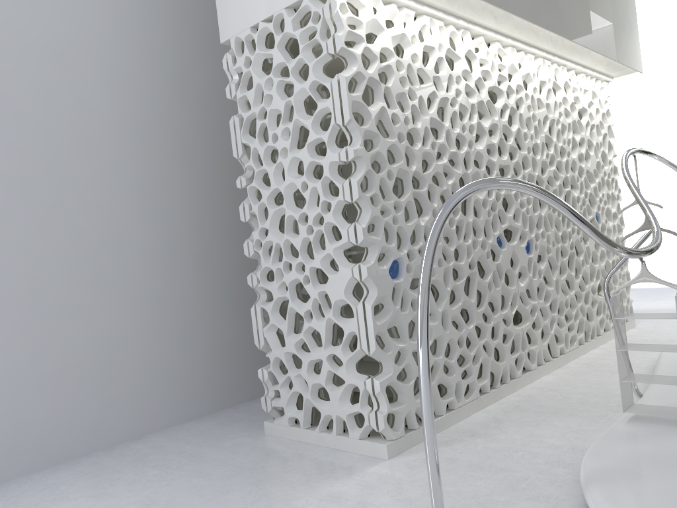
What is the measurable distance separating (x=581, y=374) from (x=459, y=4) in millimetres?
3415

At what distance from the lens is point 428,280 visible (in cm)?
274

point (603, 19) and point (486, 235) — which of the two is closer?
point (486, 235)

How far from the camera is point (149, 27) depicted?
533 cm

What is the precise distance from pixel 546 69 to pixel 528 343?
2.84 meters

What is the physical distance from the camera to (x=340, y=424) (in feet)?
13.5

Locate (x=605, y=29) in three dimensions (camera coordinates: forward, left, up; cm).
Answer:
(627, -285, 240)

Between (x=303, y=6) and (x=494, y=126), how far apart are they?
2.11m

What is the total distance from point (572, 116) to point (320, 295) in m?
4.01

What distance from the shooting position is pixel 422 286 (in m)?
2.75

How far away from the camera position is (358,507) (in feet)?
10.3

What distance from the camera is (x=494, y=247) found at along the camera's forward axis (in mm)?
5046

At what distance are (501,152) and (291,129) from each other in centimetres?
223

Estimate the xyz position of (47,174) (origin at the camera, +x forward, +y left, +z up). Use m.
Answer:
(4.59, 2.27, 0.62)

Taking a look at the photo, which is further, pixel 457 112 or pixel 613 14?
pixel 613 14

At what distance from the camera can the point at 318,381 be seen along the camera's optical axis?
4180 mm

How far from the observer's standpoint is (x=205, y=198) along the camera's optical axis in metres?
5.62

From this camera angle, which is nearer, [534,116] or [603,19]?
[534,116]

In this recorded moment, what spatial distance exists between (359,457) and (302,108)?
242 centimetres

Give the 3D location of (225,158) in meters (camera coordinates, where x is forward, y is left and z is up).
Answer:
(5.82, 1.13, 0.95)

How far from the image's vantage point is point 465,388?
451 cm

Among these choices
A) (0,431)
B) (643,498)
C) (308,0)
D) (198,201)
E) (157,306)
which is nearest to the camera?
(643,498)

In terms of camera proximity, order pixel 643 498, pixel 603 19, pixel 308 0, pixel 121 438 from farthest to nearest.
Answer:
pixel 603 19 > pixel 121 438 > pixel 308 0 > pixel 643 498
